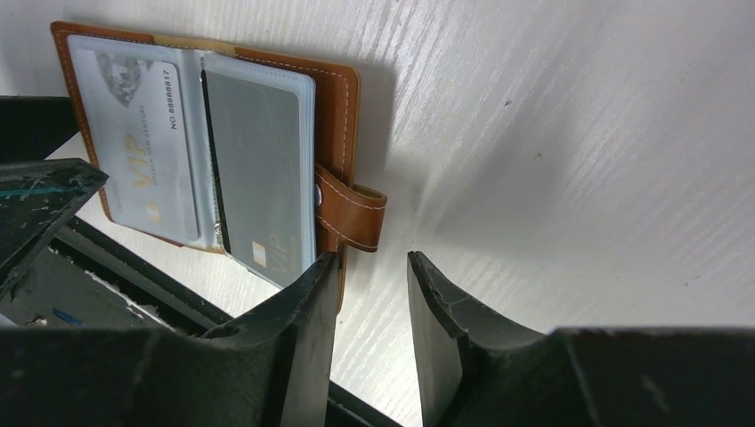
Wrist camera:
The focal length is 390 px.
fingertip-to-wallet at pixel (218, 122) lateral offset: 6 cm left
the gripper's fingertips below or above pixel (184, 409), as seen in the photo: above
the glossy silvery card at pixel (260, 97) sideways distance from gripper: 4 cm left
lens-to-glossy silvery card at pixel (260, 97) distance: 14 cm
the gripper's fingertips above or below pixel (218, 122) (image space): below
